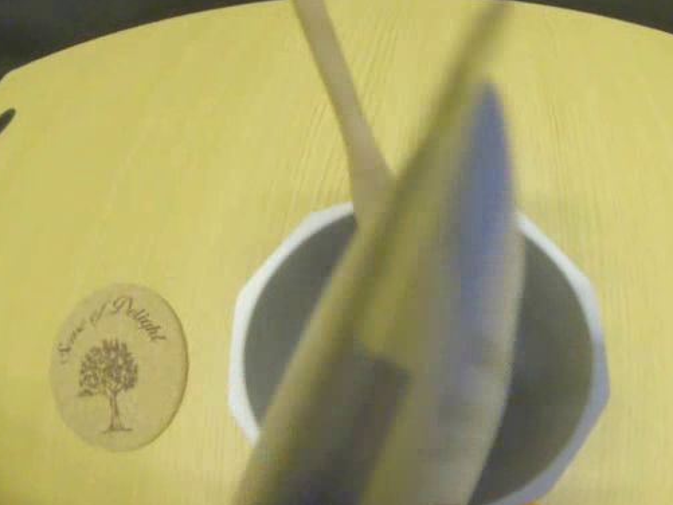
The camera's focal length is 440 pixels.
Who's closer to the camera, the point at 96,343 or the point at 649,355? The point at 649,355 is the nearer one.
The point at 167,145 and the point at 190,302: which of them is farther from the lens? Farther: the point at 167,145
How far are the point at 336,145 and the point at 190,302 from each other? Roughly is fine. Around 0.12 metres.
Can you estimate how far the point at 69,481 is from the point at 649,355? Roughly is fine. Straight line: 0.28 metres.
What is the true 3D distance from the point at 96,343 to the point at 167,145? Roughly is fine. Around 0.14 metres, point to point.
Of the point at 143,357 and the point at 336,145, which sits deeper in the scene? That's the point at 336,145.
